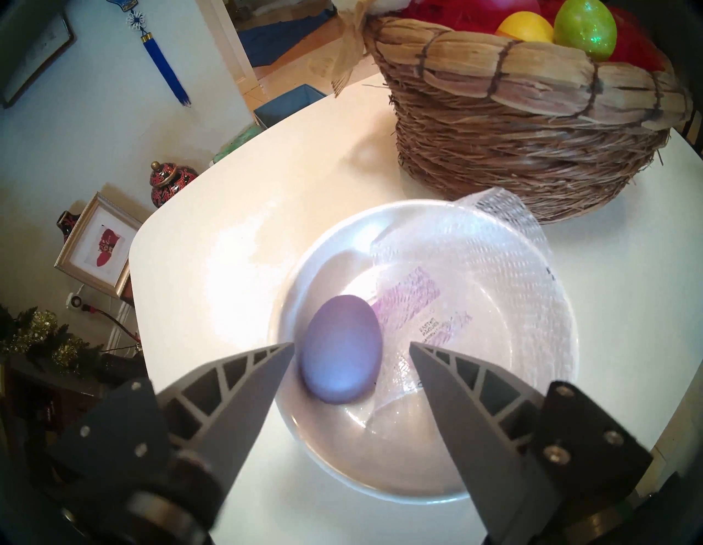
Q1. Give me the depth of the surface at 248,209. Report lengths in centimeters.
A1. 25.0 centimeters or so.

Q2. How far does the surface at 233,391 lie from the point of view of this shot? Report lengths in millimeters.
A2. I'd say 77 millimeters.

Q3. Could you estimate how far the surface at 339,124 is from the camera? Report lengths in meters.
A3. It's about 0.286 meters away.

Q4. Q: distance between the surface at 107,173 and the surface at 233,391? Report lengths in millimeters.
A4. Best guess: 1342 millimeters.

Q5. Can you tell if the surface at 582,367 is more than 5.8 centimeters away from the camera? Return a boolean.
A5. true

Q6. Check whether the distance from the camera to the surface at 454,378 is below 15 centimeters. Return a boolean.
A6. true

